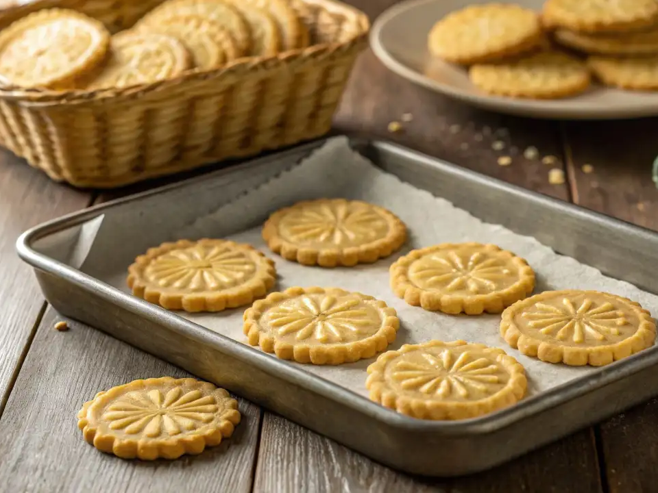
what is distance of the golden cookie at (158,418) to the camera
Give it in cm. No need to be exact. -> I'd estimate 67 centimeters.
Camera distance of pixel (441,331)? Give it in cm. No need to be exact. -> 73 centimeters, roughly.
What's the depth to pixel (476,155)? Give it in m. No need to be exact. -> 0.94 meters from the camera.
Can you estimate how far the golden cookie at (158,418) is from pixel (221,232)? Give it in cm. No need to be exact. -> They're about 18 centimeters apart.
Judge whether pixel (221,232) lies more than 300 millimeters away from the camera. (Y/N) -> Y.
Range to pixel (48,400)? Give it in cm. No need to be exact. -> About 69 centimeters from the camera.
